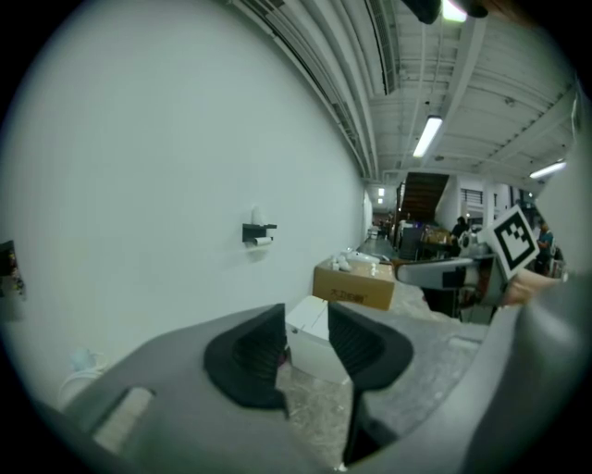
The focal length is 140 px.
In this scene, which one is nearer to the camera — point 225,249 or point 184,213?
point 184,213

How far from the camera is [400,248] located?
3.07 m

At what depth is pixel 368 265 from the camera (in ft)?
5.24

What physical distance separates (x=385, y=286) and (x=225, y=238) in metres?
1.33

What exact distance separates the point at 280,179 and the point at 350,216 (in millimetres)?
1917

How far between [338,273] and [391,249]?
11.314 feet

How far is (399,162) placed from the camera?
2795mm

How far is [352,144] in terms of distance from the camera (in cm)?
214.7

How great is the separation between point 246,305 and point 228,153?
32.13 inches

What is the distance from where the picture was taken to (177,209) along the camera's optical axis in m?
0.41

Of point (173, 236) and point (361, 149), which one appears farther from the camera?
point (361, 149)

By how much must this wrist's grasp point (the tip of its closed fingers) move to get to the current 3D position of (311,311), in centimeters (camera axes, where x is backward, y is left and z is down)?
(-86.1, -8.0, 52.2)

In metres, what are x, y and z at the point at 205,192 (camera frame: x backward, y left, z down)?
(-0.498, 0.386, -0.178)

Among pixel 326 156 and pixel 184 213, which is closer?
pixel 184 213

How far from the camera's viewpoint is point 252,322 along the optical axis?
7.4cm

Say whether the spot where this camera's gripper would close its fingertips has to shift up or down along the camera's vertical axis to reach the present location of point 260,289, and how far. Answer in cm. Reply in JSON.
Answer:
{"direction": "down", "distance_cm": 28.9}

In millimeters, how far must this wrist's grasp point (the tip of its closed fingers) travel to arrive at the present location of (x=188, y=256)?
574

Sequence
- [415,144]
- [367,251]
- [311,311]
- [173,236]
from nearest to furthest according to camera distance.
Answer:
[173,236], [311,311], [415,144], [367,251]

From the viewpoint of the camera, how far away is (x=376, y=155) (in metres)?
2.43

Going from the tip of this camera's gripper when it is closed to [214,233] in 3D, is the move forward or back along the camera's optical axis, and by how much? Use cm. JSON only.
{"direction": "forward", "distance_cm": 44.7}

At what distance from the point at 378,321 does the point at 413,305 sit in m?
2.42

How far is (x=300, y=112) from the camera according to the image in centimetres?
96.1

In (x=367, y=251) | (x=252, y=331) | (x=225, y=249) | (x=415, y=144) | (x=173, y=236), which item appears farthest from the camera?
(x=367, y=251)

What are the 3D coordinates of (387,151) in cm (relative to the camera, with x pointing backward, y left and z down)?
(-251.6, -193.5, -185.9)

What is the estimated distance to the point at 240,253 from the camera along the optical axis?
2.259ft

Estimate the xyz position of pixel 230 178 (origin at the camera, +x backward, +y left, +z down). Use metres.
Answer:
(-0.588, 0.322, -0.267)

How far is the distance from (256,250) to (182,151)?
59.9cm
